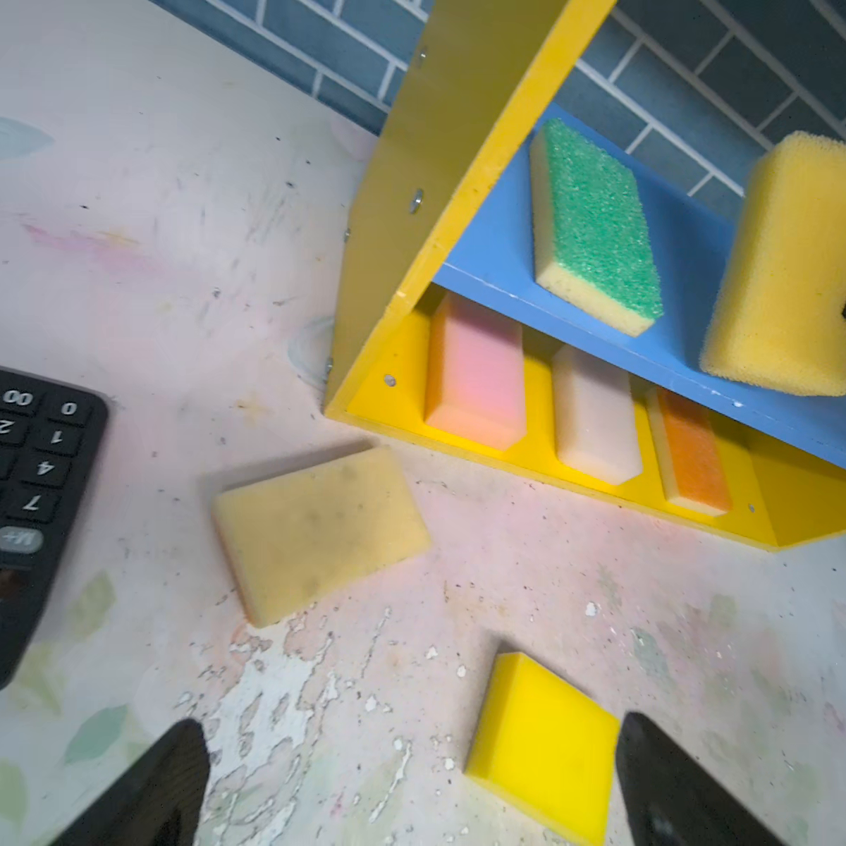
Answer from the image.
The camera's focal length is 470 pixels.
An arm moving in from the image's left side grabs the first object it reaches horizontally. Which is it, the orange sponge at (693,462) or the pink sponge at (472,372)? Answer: The pink sponge.
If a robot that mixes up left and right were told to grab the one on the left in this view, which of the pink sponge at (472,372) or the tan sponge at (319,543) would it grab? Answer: The pink sponge.
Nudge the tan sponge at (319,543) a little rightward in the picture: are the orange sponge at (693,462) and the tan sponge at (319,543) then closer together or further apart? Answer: Closer together.
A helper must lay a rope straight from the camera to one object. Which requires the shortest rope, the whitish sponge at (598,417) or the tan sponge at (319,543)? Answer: The tan sponge.
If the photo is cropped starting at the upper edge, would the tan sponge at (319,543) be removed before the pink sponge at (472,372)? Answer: No.
